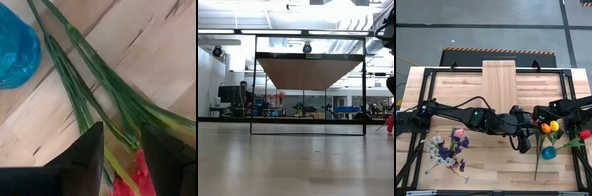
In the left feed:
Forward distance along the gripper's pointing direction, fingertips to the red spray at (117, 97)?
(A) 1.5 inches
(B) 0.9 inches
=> A
